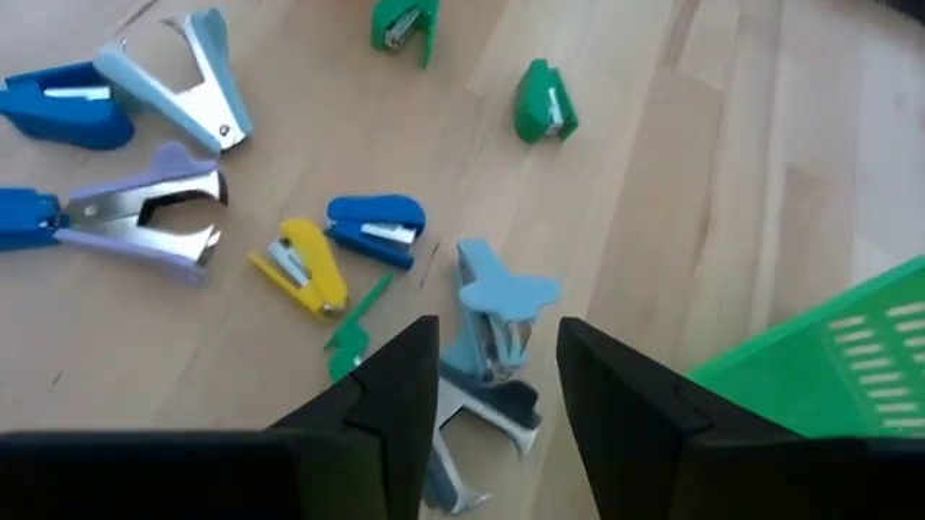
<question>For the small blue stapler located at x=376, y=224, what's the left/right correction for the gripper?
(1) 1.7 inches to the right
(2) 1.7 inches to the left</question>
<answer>(2) 1.7 inches to the left</answer>
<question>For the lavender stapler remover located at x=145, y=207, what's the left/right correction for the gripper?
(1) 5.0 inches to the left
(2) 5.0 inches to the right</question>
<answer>(1) 5.0 inches to the left</answer>
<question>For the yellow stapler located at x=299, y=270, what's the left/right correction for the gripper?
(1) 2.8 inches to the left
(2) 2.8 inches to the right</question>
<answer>(1) 2.8 inches to the left</answer>
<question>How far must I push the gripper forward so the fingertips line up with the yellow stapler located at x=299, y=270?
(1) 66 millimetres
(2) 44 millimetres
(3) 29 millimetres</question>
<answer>(1) 66 millimetres</answer>
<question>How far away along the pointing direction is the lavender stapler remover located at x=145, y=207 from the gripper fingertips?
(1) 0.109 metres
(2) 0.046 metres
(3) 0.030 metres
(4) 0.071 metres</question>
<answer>(4) 0.071 metres</answer>
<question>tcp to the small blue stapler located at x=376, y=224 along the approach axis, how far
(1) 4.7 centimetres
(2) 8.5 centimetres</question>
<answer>(2) 8.5 centimetres</answer>
